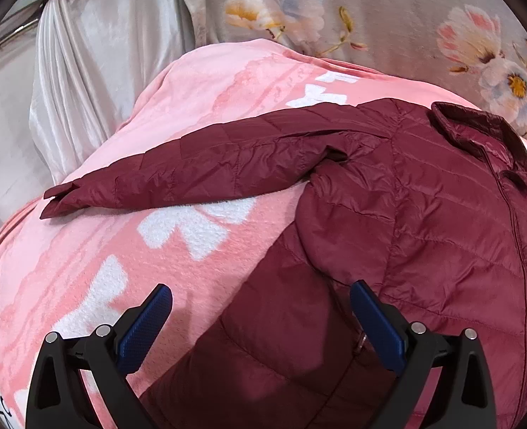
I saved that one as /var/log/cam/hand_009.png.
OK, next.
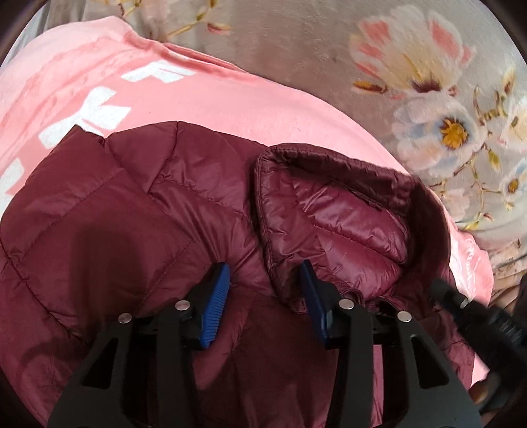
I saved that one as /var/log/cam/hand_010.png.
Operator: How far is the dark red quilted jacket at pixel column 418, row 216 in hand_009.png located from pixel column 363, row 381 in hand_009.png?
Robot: 133 mm.
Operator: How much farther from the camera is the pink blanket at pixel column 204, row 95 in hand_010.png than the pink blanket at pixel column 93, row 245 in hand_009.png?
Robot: 34 mm.
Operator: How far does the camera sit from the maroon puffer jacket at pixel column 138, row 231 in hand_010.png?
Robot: 98 mm.
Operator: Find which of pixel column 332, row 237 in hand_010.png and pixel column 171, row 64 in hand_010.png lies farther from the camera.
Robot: Pixel column 171, row 64 in hand_010.png.
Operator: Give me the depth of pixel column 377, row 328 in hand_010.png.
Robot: 61 mm.
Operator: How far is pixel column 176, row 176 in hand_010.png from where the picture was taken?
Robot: 126 mm.
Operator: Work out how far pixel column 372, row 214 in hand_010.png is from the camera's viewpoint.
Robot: 181 mm.
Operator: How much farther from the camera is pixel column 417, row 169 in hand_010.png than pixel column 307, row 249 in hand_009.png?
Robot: 195 mm.
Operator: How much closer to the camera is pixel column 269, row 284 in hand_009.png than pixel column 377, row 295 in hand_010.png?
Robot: 23 mm.
